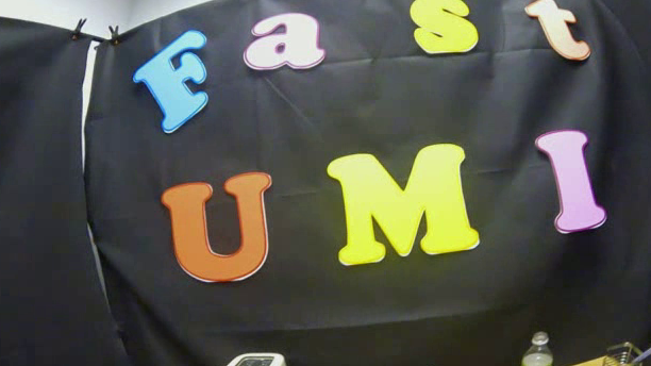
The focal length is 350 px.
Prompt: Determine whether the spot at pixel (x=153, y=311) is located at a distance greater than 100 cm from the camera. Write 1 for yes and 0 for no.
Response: 0

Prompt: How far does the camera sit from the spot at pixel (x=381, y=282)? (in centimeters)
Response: I'd estimate 73.6 cm.

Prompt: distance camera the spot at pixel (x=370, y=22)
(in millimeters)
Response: About 850 mm.

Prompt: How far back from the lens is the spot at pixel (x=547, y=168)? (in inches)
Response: 28.6 in.

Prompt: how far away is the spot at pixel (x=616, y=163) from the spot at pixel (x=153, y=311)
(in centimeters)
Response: 132.6 cm

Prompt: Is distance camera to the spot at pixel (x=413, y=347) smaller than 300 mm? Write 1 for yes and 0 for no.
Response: 0

